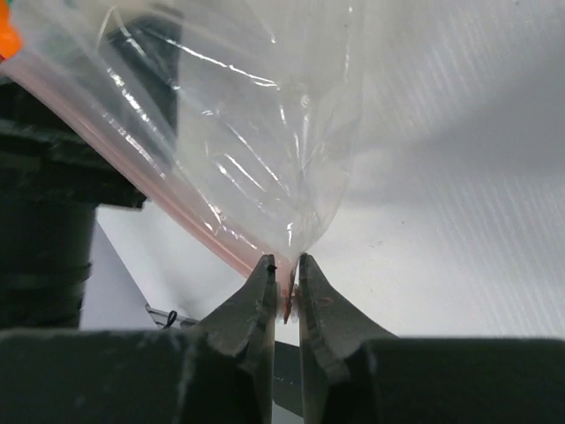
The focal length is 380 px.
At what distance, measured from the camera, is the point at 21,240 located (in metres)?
0.157

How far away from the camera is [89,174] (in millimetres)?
163

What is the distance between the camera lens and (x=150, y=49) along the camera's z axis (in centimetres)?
18.0

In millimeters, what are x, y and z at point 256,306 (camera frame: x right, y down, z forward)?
(-6, 22, 90)

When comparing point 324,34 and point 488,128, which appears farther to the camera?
point 324,34

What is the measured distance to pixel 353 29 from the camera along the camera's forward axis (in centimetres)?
17.3

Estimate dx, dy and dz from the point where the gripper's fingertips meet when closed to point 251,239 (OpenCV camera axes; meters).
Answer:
(-0.014, -0.005, 0.018)

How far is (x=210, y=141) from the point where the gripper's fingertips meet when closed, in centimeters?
6.9

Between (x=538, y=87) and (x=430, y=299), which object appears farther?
(x=430, y=299)

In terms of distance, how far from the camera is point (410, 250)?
0.704 feet

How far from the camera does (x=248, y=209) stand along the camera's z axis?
0.577 ft

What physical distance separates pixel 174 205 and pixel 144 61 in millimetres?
71

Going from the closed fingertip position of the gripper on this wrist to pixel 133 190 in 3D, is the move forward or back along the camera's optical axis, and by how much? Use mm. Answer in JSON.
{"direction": "forward", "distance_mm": 23}

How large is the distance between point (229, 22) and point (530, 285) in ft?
0.641

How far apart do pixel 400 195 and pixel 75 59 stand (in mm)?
166

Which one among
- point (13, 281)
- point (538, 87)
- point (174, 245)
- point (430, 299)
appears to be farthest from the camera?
point (174, 245)

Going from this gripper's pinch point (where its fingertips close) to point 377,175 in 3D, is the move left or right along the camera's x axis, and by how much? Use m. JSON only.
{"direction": "right", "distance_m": 0.051}

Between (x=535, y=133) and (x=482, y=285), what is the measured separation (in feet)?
0.276

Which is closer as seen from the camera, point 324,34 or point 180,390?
point 180,390

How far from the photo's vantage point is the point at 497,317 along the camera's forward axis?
195 mm

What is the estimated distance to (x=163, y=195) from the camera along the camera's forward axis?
6.48 inches

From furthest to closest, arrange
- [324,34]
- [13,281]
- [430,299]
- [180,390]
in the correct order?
[430,299], [324,34], [13,281], [180,390]

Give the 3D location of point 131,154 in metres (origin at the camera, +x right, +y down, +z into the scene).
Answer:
(-0.066, -0.025, 0.165)

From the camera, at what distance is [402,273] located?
0.750 feet

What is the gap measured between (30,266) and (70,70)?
0.084 m

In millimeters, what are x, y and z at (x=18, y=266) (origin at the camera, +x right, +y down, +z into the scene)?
(-109, 22, 157)

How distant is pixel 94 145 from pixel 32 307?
7.4cm
